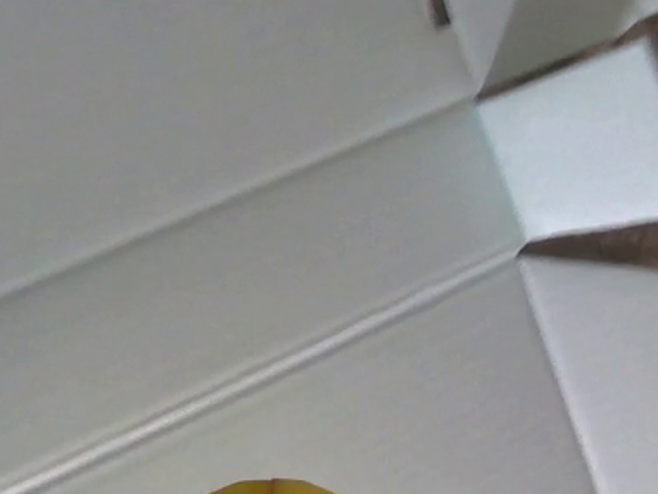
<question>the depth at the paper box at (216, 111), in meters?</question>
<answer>0.151 meters</answer>
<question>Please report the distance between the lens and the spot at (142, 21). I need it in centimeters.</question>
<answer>14.5 centimeters</answer>
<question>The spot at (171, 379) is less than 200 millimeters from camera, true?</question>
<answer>yep</answer>
